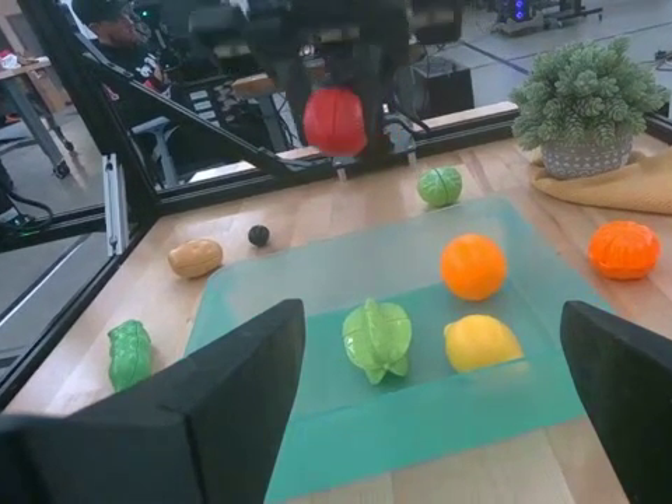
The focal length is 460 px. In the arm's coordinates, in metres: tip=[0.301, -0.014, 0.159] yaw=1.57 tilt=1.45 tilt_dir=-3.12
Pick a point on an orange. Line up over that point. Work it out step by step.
Orange: pixel (475, 266)
Going straight down, the gripper lands: below the picture
Offset right in the picture ≈ 0.028 m
Offset up in the picture ≈ 0.220 m
Picture right, in the arm's axes = (cos(yaw), sin(yaw)) = (cos(1.57), sin(1.57)) = (0.001, 1.000)
Picture up, in the arm's axes = (-sin(yaw), cos(yaw)) = (-1.000, 0.001)
Move = offset right × picture right + offset up × picture up = 0.028 × (0.001, 1.000) + 0.220 × (-1.000, 0.001) = (-0.220, 0.028) m
Target = tip + move = (0.301, -0.014) + (-0.220, 0.028) = (0.081, 0.014) m
Distance to move = √((-0.220)² + 0.028²) = 0.222 m
Already lined up (within 0.02 m)? 0.222 ≥ 0.02, so no
